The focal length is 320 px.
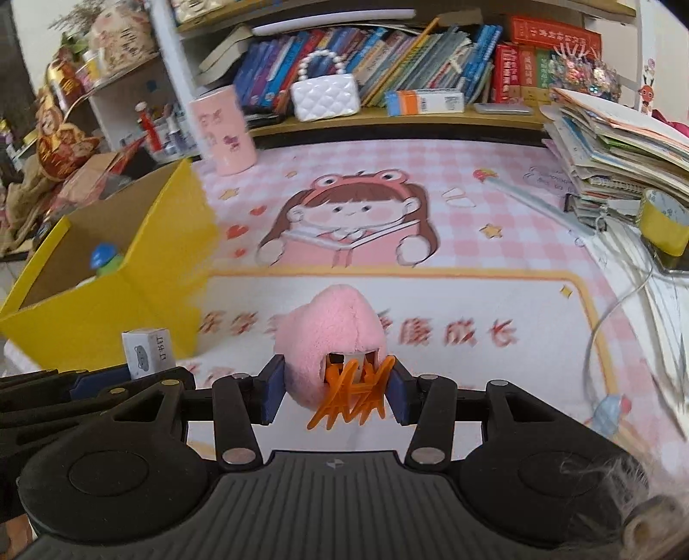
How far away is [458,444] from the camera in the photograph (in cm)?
18.7

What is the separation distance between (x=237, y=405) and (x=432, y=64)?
0.658 meters

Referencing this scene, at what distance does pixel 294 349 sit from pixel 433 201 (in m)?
0.322

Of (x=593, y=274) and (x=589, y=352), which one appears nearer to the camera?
(x=589, y=352)

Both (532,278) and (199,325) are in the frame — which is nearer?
(532,278)

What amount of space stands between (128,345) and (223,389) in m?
0.098

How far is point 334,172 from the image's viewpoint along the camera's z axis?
19.14 inches

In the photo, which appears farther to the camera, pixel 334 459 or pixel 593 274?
pixel 593 274

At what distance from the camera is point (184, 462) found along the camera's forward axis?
5.1cm

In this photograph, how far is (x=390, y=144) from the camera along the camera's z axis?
532mm

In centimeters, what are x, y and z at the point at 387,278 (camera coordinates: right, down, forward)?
(5.3, -0.7, 30.8)

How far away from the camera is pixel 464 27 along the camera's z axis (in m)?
0.449

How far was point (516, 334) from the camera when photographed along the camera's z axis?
0.775 feet

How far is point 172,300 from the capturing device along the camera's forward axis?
0.862 feet

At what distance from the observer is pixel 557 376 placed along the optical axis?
20.1 cm

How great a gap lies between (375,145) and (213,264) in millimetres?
357

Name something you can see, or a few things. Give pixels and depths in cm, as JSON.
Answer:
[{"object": "pink plush hair clip", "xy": [332, 336], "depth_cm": 12.6}]

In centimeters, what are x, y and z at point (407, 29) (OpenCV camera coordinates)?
(14.2, -48.2, 45.0)
